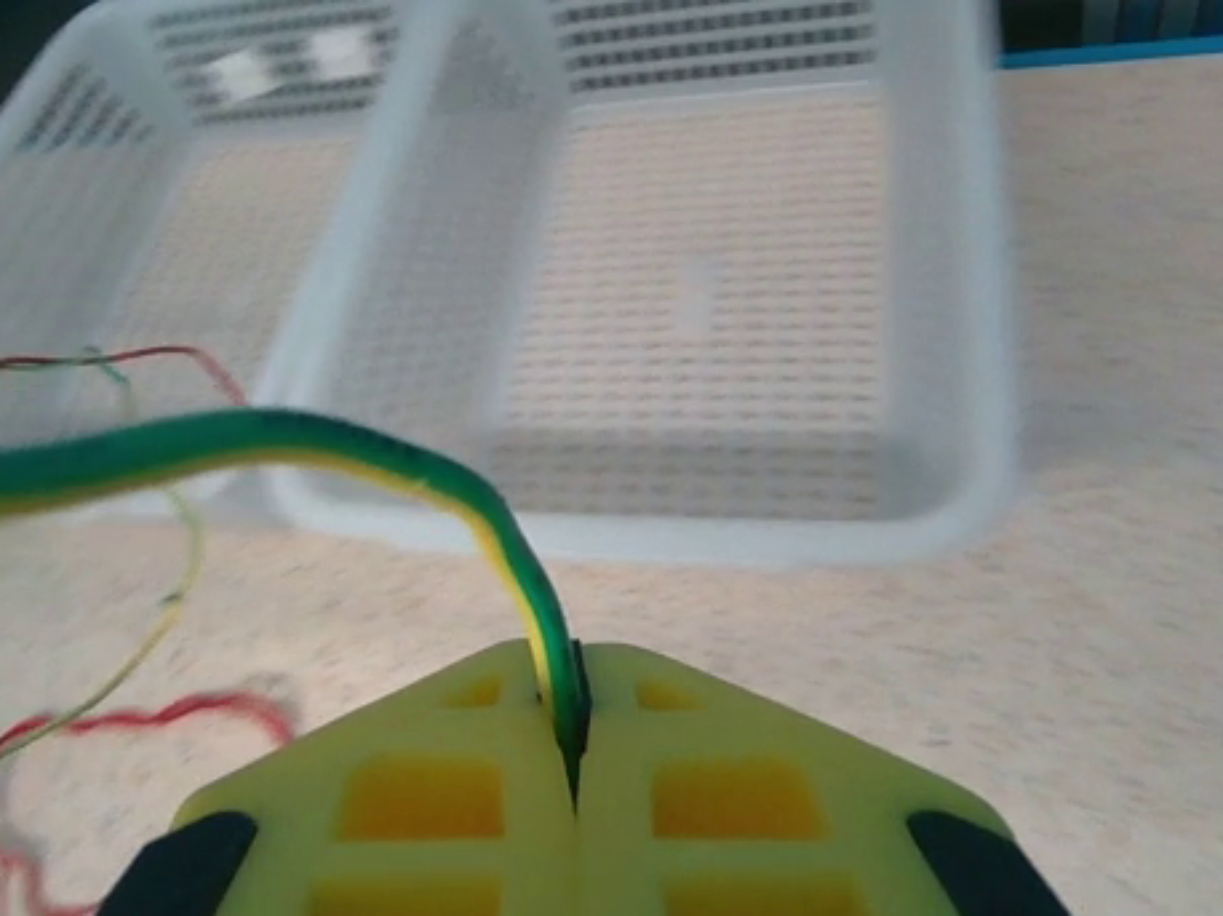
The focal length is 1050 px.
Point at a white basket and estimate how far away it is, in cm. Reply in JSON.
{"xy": [660, 252], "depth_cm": 52.8}
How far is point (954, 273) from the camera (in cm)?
37.0
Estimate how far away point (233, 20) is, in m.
0.64
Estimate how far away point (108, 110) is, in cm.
65.2
